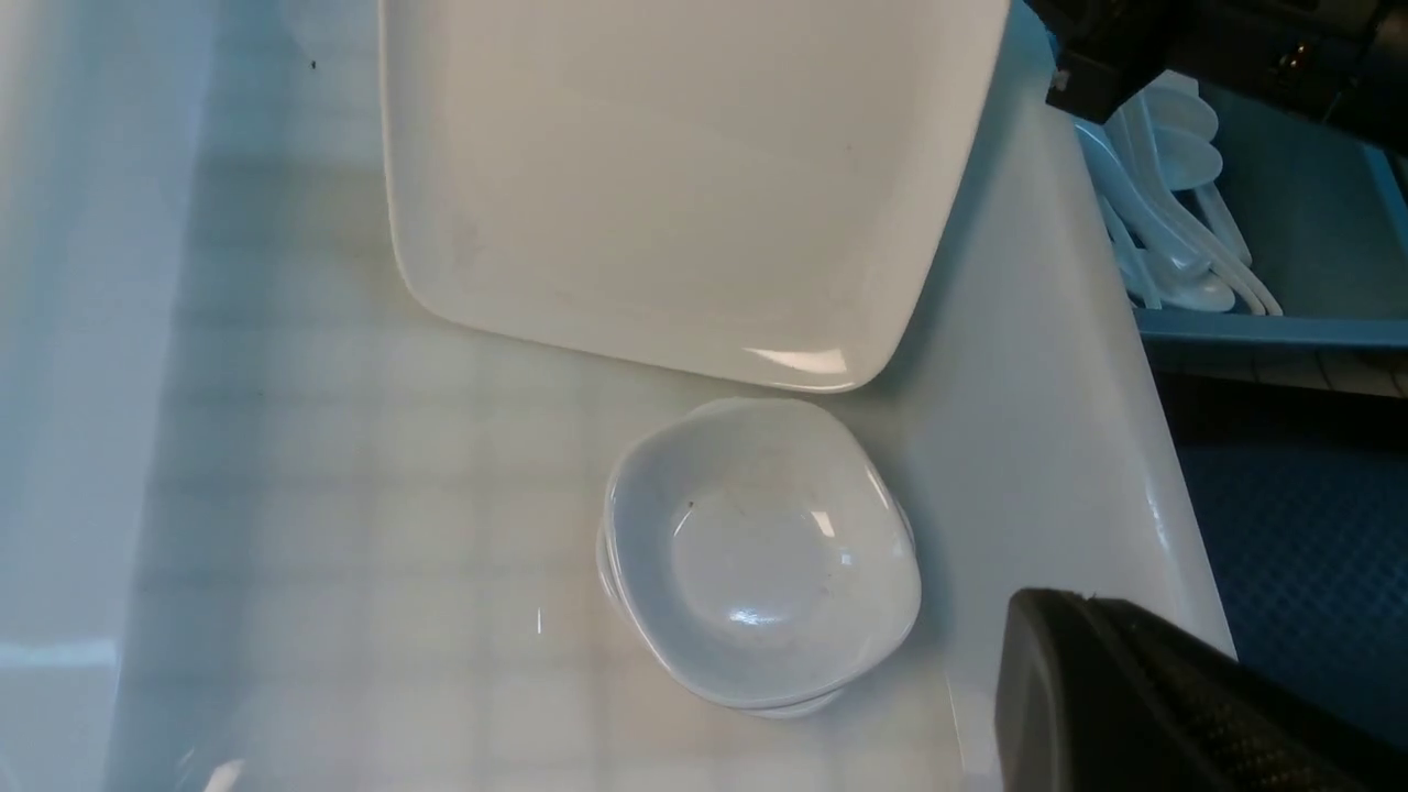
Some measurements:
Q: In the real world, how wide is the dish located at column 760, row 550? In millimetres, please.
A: 126 millimetres
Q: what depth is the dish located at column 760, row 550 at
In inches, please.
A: 17.5 inches
